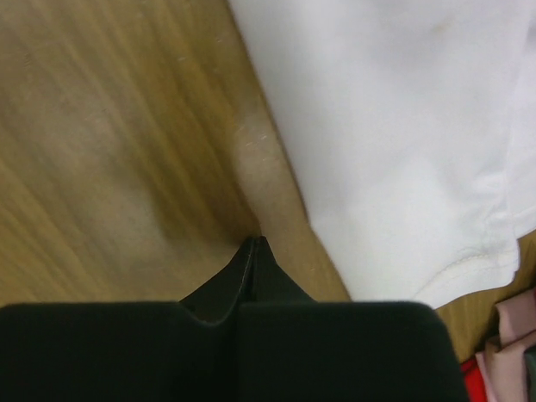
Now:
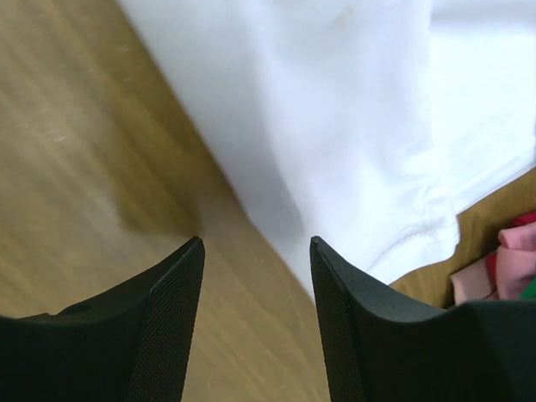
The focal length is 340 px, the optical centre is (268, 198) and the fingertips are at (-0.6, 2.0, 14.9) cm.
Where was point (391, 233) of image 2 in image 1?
[449, 253]
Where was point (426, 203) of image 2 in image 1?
[489, 225]
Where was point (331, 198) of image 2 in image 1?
[396, 211]
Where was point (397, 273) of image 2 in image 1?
[449, 297]
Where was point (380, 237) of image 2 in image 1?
[437, 256]
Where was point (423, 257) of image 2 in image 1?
[478, 282]
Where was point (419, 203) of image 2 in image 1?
[481, 225]
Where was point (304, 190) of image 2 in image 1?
[372, 201]
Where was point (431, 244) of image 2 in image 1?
[489, 269]
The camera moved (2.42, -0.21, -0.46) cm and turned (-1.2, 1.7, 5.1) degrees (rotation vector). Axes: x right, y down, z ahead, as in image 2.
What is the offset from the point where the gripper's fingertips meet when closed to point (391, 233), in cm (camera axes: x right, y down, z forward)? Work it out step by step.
In image 1: (449, 253)
Lens distortion: small
Corrected for the turn = (449, 253) rotated by (1.2, -1.7, -5.1) degrees = (440, 229)
Parallax in x = 440 - 391 = 49 px
Pixels from centre = 440 - 268 = 172 px
Depth = (focal length * move right - pixels from centre * move ahead) / parallax = (340 * 2.42 - 172 * (-0.46)) / 49 = (822.8 - (-79.12)) / 49 = 901.92 / 49 = 18.4 cm
Right of the camera = (x - centre x) * depth / focal length = (391 - 268) * 18.4 / 340 = 6.7 cm
Down from the camera = (y - centre y) * depth / focal length = (233 - 198) * 18.4 / 340 = 1.9 cm
Offset = (right, down, depth) - fingertips = (6.7, 1.9, 18.4) - (-0.6, 2.0, 14.9) = (7.3, -0.1, 3.5) cm
Between the fingers? no
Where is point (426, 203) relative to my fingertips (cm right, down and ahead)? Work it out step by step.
In image 1: (489, 225)
Lens distortion: small
Corrected for the turn = (489, 225) rotated by (1.2, -1.7, -5.1) degrees = (476, 199)
Parallax in x = 476 - 426 = 50 px
Pixels from centre = 476 - 268 = 208 px
Depth = (focal length * move right - pixels from centre * move ahead) / parallax = (340 * 2.42 - 208 * (-0.46)) / 50 = (822.8 - (-95.68)) / 50 = 918.48 / 50 = 18.4 cm
Right of the camera ≈ 8.7 cm
Down from the camera ≈ 0.3 cm
Offset = (right, down, depth) - fingertips = (8.7, 0.3, 18.4) - (-0.6, 2.0, 14.9) = (9.3, -1.7, 3.5) cm
Between the fingers? no
